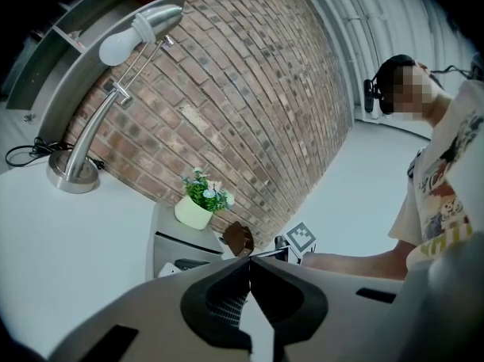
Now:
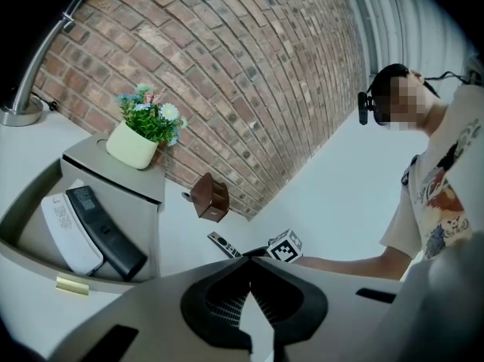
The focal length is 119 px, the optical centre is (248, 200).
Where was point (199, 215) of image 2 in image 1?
[235, 255]
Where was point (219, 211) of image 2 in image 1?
[248, 250]
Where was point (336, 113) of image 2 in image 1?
[327, 154]
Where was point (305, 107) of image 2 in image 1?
[303, 159]
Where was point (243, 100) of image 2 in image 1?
[261, 167]
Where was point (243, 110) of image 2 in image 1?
[261, 174]
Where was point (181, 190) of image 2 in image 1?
[217, 235]
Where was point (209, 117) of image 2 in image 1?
[238, 182]
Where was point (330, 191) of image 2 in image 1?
[327, 221]
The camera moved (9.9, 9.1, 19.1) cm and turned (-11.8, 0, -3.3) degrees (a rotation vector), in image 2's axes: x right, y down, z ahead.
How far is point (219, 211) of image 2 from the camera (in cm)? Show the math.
Same point in image 1: (248, 250)
Lens distortion: small
Corrected for the turn = (248, 250) rotated by (11.8, 0, 3.3) degrees = (246, 223)
Disparity in x = 246 - 219 = 27 px
Pixels from centre = 246 - 248 = -2 px
Depth = (focal length * move right - pixels from centre * move ahead) / disparity = (119 * 9.9 - (-2) * 19.1) / 27 = (1178.1 - (-38.2)) / 27 = 1216.3 / 27 = 45.0 cm
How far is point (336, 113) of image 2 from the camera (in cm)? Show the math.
Same point in image 1: (327, 154)
Lens distortion: too large to triangulate
Depth by eye: about 67.4 cm
